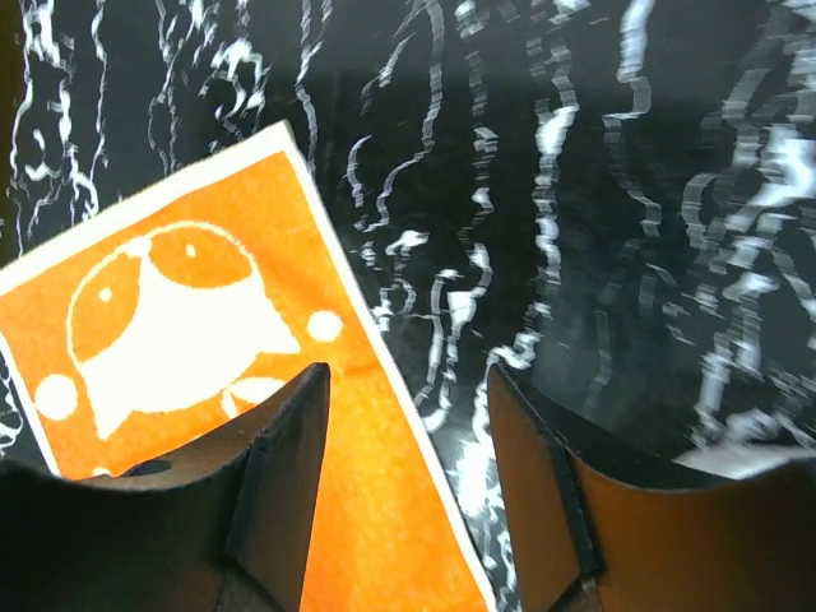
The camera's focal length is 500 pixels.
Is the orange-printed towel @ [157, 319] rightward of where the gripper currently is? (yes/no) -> no
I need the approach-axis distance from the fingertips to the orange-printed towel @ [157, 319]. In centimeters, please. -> Looks like 11.7 cm.
